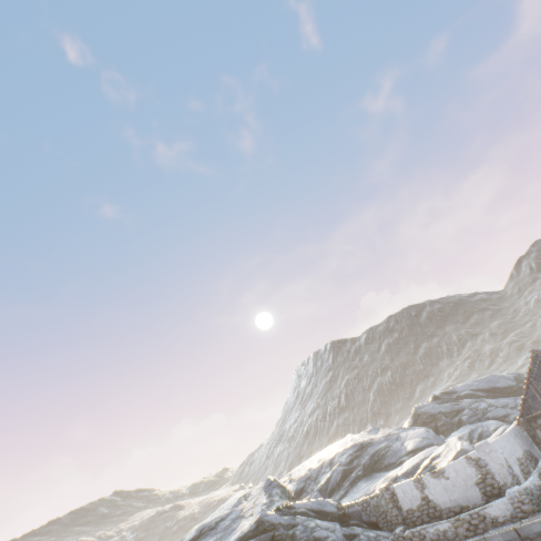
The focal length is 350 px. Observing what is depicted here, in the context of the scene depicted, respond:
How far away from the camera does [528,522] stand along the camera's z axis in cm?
1355

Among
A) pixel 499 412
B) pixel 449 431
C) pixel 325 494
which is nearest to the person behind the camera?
pixel 325 494

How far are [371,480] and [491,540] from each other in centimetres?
1256

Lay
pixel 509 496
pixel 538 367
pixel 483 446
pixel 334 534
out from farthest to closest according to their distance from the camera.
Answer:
pixel 538 367
pixel 334 534
pixel 483 446
pixel 509 496

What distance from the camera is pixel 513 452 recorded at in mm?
16986

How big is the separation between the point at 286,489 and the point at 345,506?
7.57 metres

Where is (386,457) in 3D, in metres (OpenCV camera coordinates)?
(10.19, 16.41, 29.16)

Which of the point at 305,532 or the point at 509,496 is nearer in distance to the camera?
the point at 509,496

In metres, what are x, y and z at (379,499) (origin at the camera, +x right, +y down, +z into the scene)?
(6.36, 13.29, 19.18)

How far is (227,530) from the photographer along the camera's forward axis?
23.5 meters

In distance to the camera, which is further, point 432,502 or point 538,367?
point 538,367

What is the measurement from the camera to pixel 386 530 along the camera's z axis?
1886 centimetres

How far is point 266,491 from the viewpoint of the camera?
25789 millimetres

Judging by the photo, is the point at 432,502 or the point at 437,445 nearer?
the point at 432,502

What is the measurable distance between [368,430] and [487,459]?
21.7 m

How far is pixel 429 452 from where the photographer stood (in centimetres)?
2553

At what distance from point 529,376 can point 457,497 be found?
26.2 ft

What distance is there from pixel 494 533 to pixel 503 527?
19.5 inches

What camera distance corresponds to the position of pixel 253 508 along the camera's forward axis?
24.1m

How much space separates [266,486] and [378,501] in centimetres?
1025

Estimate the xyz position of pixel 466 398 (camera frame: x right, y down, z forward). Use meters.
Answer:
(21.76, 14.34, 36.78)

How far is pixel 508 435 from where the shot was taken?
17847 mm

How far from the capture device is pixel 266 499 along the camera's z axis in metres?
24.3
